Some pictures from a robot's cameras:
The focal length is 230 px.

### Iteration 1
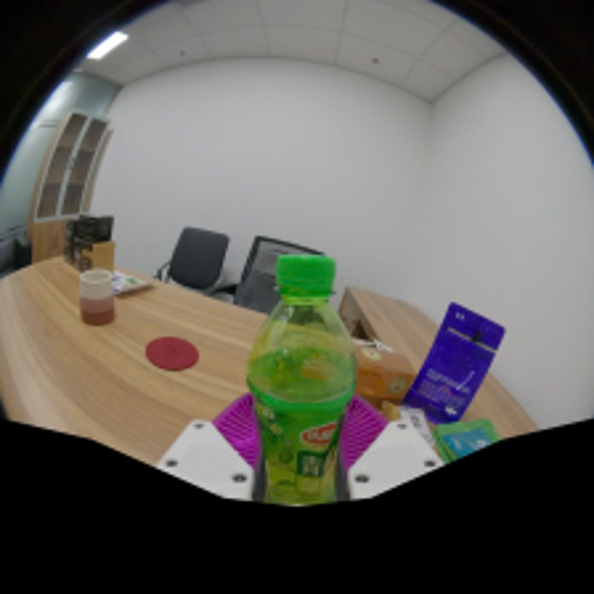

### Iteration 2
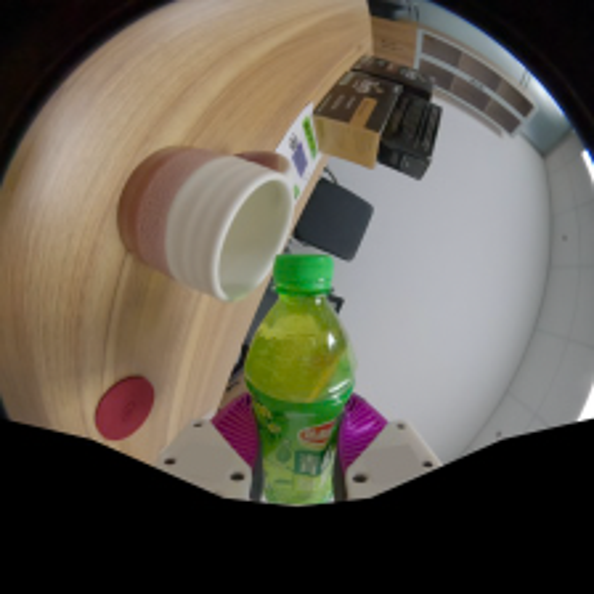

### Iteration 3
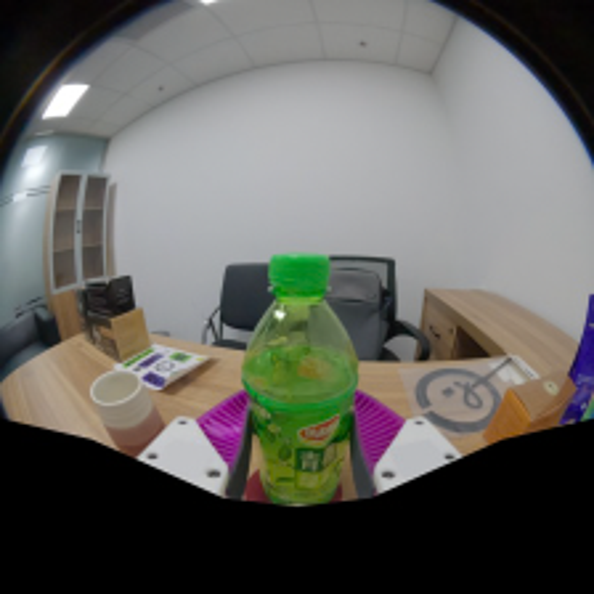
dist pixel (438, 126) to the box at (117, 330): 195.7 cm.
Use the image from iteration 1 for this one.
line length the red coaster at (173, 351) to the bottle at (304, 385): 30.9 cm.
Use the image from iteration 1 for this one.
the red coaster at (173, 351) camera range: 31.9 cm.
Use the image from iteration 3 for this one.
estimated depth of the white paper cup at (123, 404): 15.1 cm.
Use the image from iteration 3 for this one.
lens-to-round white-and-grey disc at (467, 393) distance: 25.9 cm.
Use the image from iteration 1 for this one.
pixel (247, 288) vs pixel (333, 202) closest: Pixel (247, 288).
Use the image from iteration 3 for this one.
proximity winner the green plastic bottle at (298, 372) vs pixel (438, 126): The green plastic bottle at (298, 372).
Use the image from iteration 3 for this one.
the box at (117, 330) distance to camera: 34.6 cm.
